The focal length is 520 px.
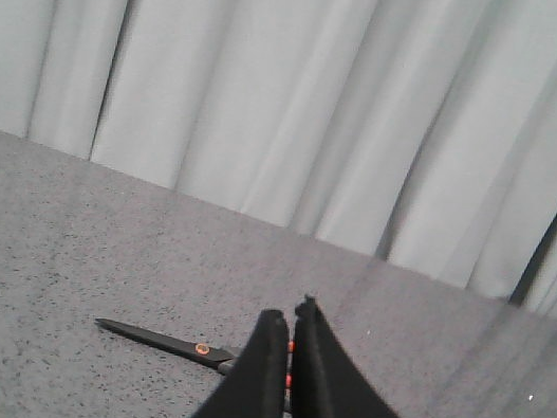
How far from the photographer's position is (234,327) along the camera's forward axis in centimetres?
45.7

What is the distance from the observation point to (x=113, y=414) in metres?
0.330

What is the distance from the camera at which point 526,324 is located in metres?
0.731

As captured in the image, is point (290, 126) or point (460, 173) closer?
point (290, 126)

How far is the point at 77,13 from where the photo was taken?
21.91 inches

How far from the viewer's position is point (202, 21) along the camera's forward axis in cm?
57.6

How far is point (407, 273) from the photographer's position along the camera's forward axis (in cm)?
72.3

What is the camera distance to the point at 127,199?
1.922 feet

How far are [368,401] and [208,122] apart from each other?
0.597m

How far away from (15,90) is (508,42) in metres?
0.576

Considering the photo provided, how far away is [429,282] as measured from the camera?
2.384 feet

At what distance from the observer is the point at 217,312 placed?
1.533ft

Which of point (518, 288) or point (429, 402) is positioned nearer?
point (429, 402)

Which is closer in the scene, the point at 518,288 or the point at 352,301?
the point at 352,301

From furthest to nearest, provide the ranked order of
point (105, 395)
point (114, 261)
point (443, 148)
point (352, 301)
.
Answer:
point (443, 148)
point (352, 301)
point (114, 261)
point (105, 395)

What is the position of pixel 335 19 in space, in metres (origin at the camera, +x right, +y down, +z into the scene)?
(0.064, -0.212, 0.579)

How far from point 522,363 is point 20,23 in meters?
0.675

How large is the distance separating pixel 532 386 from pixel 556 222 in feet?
0.971

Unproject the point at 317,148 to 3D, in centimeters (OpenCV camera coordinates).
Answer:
(5.0, -7.7, 65.9)

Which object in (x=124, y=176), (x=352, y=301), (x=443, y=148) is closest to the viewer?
(x=352, y=301)

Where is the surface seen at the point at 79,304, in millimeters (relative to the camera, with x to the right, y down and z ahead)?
(-151, 72, 406)

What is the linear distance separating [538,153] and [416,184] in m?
0.183

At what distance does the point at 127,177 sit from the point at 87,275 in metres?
0.219
